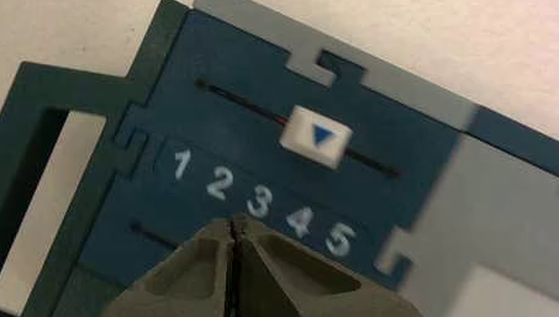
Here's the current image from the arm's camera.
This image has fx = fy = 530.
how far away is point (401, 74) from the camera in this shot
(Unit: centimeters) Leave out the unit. 18.3
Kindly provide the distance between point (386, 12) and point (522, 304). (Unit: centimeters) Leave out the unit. 14.5
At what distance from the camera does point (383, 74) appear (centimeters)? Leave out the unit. 18.2
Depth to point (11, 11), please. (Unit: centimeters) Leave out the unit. 25.5
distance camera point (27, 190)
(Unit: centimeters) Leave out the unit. 19.4
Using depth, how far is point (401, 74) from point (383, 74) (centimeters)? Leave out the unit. 0.6
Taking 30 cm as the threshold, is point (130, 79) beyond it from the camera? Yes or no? no
